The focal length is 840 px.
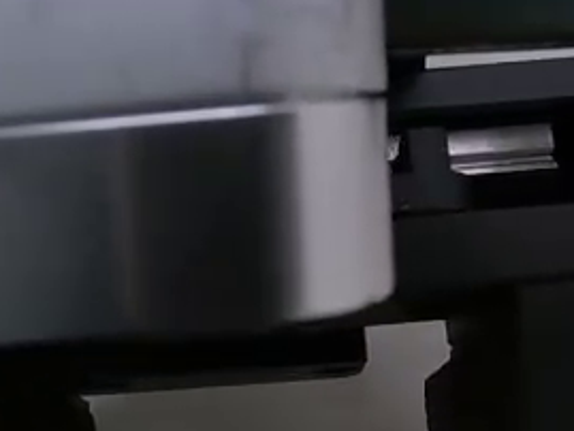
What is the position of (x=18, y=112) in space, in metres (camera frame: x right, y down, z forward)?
(-0.013, -0.005, 0.041)

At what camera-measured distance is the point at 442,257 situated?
91mm

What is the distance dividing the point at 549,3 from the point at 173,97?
0.032m

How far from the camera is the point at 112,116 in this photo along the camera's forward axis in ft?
0.136

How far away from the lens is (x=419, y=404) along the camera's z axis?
0.173 m

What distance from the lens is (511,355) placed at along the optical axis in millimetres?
92

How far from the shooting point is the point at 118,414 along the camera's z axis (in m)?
0.168

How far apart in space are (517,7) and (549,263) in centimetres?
3.6

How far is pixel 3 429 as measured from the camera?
94 millimetres

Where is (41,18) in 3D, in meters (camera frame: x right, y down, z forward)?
(-0.012, -0.009, 0.040)

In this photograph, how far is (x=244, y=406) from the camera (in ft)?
0.560

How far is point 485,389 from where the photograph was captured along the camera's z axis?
0.101 metres

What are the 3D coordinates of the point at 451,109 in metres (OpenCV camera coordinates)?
(0.021, -0.013, 0.108)

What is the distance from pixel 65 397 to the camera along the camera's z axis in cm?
10.9

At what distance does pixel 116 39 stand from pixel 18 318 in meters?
0.016
